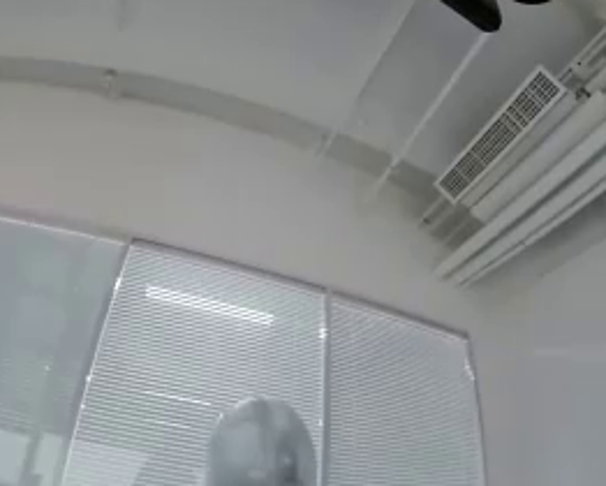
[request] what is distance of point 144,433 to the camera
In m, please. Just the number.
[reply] 1.017
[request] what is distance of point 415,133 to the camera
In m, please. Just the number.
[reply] 1.883
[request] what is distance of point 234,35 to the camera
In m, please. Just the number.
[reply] 1.728
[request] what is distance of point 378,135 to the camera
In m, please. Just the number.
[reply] 2.151
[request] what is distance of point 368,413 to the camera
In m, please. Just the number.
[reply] 1.448
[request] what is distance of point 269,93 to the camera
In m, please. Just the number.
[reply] 1.963
